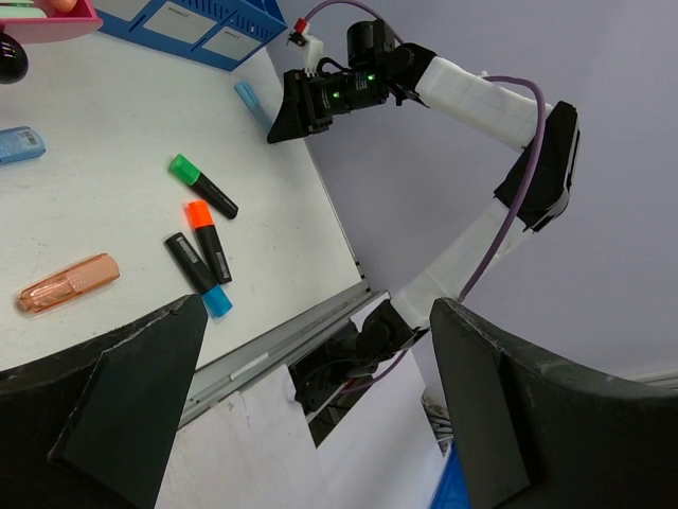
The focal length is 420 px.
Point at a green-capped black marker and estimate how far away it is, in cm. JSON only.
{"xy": [182, 167], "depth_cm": 50.1}
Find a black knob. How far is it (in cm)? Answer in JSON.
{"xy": [19, 57], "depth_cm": 26.2}
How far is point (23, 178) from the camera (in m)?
0.36
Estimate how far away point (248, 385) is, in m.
0.49
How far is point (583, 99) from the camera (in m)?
0.67
